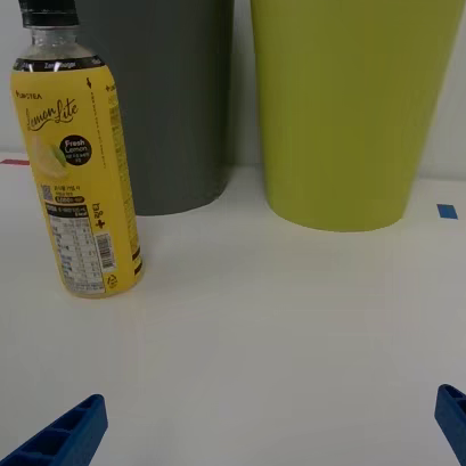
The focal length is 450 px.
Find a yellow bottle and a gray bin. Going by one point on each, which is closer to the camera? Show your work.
Yellow bottle: pixel (76, 177), depth ≈ 29.1 cm
Gray bin: pixel (171, 78), depth ≈ 40.2 cm
Comparison: 29.1 < 40.2
Answer: yellow bottle
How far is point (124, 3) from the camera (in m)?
0.35
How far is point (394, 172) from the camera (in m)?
0.43
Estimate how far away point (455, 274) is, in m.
0.40
